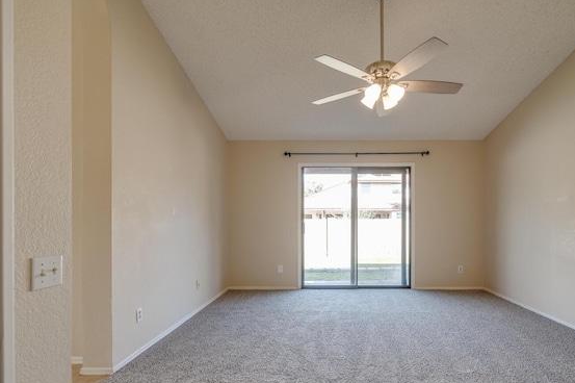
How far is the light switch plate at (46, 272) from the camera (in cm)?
92.7
